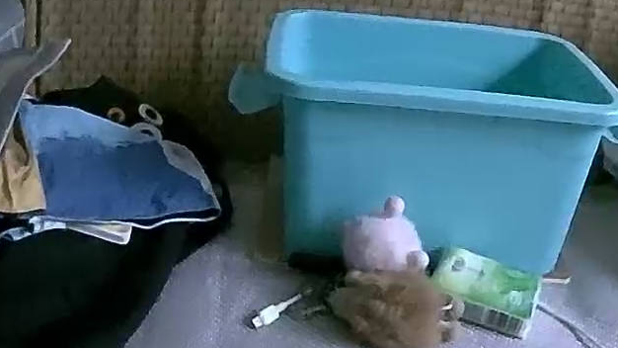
With y measured upward from the image's bottom edge, is the y of the pink plush at (382,235) greater than the y of the green tissue pack? Format: JSON
=> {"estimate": "yes"}
After turning the printed photo 180 degrees, which side of the brown plush at (395,314) is the green tissue pack on, right or left? Format: JSON
=> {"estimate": "left"}
If the hand sits mid-frame, which side of it, left or right, has less room to spare because of the green tissue pack? Format: JSON
=> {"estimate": "right"}
Scrolling through this picture from its lower end, which of the green tissue pack or the pink plush at (382,235) do you come across first? Format: JSON
=> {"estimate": "the green tissue pack"}
